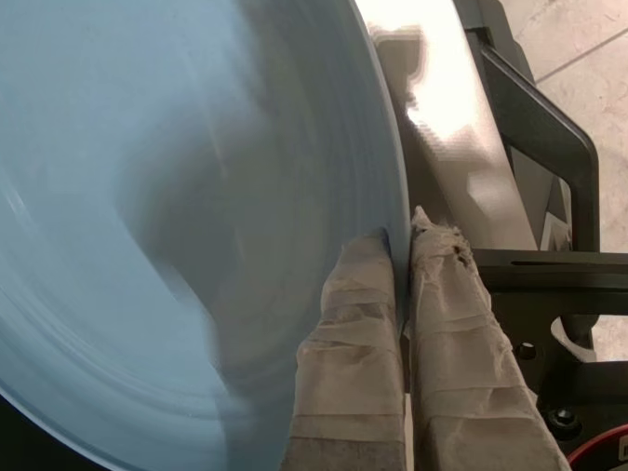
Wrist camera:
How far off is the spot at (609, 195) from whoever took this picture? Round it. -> 0.59 meters.
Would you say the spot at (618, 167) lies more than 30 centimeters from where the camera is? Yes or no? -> Yes.
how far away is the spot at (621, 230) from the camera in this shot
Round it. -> 0.60 meters.
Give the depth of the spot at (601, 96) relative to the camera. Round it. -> 0.56 meters.
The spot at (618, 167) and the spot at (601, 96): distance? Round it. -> 0.07 meters.
